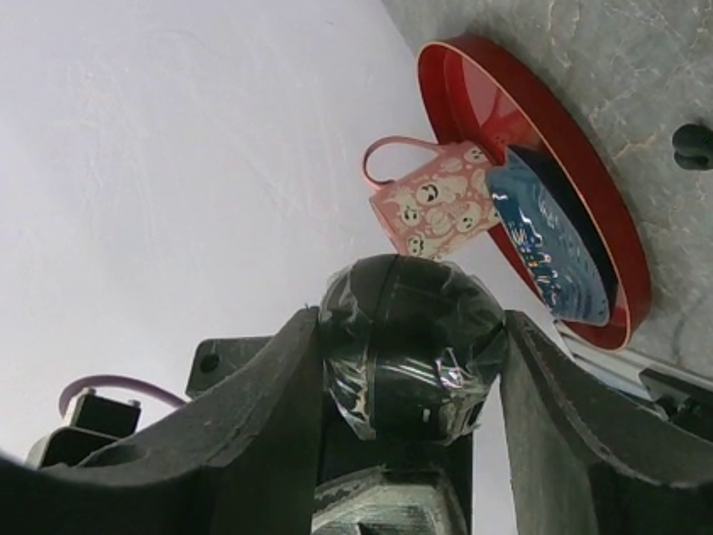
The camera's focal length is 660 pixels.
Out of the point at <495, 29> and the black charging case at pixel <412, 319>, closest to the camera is the black charging case at pixel <412, 319>.
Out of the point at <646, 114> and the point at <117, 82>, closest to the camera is the point at <646, 114>.
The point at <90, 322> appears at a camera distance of 751 millimetres.
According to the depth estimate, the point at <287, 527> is 91 millimetres from the camera.
